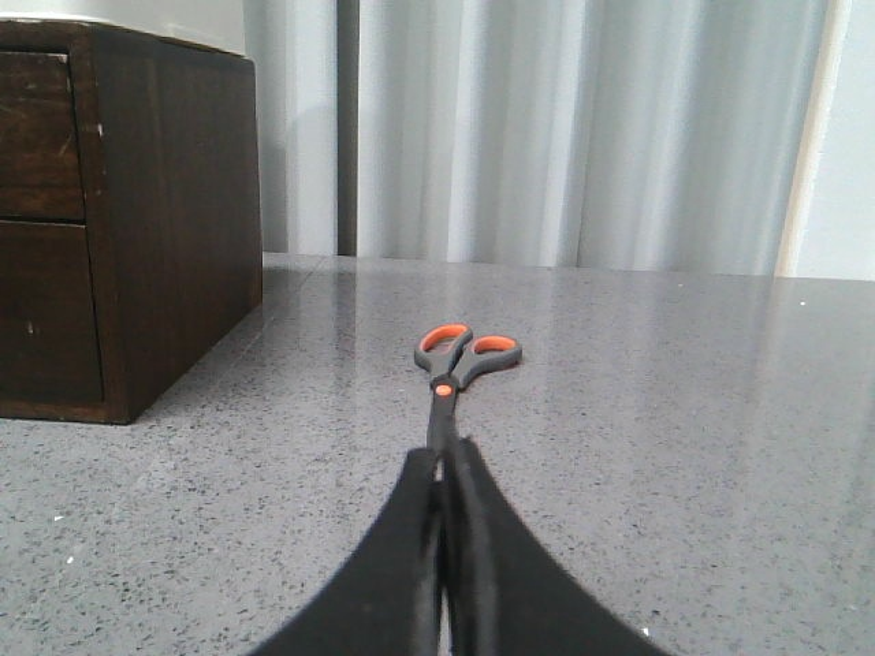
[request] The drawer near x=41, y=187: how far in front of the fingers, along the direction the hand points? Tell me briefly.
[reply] Looks like 9.3 inches.
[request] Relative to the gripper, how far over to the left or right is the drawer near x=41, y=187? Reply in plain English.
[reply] 7.8 inches to the left to line up with the drawer near x=41, y=187.
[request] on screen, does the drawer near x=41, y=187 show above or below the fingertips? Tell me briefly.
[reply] In the image, the drawer near x=41, y=187 is above the fingertips.
